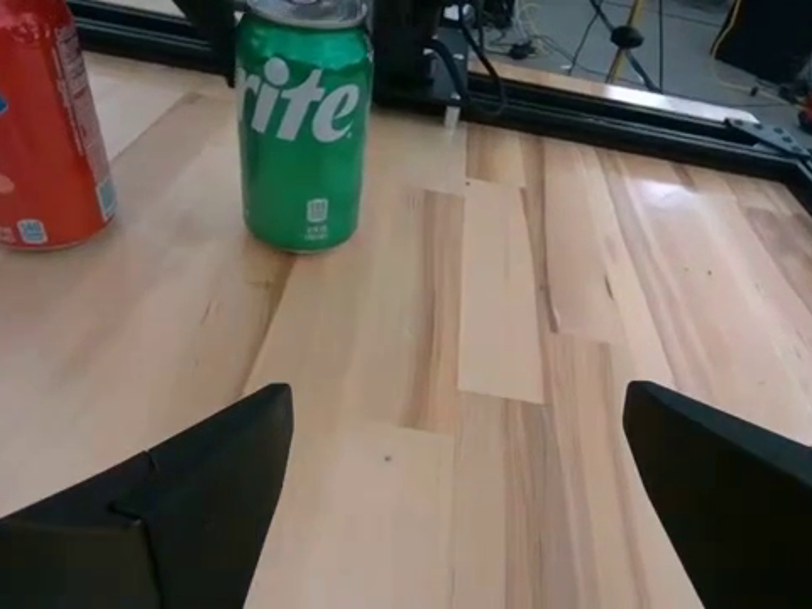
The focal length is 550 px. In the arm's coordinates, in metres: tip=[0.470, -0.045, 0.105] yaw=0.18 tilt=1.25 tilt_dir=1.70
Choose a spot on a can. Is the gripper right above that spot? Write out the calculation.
Can: pixel (303, 39)
Going straight down, the gripper lands: below the image
Offset right in the image ≈ -0.062 m
Offset up in the image ≈ 0.179 m
Image right, in the arm's axes = (cos(yaw), sin(yaw)) = (cos(0.18), sin(0.18)) = (0.984, 0.179)
Image up, in the arm's axes = (-sin(yaw), cos(yaw)) = (-0.179, 0.984)
Move = offset right × image right + offset up × image up = -0.062 × (0.984, 0.179) + 0.179 × (-0.179, 0.984) = (-0.093, 0.165) m
New position = tip + move = (0.470, -0.045) + (-0.093, 0.165) = (0.377, 0.120) m
Distance to move = √((-0.093)² + 0.165²) = 0.189 m
Lined up (within 0.02 m)? 0.189 ≥ 0.02, so no
